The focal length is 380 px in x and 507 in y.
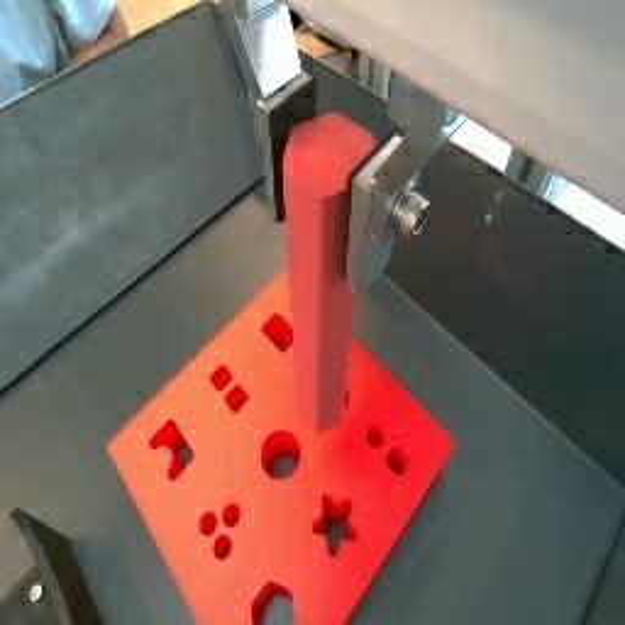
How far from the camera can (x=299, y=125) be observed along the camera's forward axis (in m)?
0.135

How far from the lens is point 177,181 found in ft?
1.738

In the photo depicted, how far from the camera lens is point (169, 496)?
330 mm

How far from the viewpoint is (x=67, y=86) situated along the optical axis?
1.524ft

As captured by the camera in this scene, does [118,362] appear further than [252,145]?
No

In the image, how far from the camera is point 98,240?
0.485 metres

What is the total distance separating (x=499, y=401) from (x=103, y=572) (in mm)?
417

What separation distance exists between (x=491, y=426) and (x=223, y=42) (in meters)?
0.523

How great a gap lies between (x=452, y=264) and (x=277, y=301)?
0.192 meters

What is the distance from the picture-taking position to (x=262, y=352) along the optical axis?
39.3 cm

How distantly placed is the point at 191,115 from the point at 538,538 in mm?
557

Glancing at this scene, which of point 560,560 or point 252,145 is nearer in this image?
point 560,560

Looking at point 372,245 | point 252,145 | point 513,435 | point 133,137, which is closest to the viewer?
point 372,245

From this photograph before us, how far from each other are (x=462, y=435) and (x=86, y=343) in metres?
0.445

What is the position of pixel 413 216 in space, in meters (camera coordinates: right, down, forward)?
(0.031, -0.020, 0.108)

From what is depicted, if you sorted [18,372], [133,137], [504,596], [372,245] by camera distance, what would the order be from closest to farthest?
[372,245], [504,596], [18,372], [133,137]

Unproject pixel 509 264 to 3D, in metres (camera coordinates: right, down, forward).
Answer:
(0.193, -0.034, 0.359)

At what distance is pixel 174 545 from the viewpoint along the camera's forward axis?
1.022 ft

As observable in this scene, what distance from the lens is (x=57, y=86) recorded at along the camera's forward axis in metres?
0.460

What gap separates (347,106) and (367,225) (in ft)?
1.115

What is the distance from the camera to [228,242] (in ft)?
1.758

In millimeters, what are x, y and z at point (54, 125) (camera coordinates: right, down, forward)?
(-306, -171, 461)

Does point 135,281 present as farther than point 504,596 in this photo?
Yes
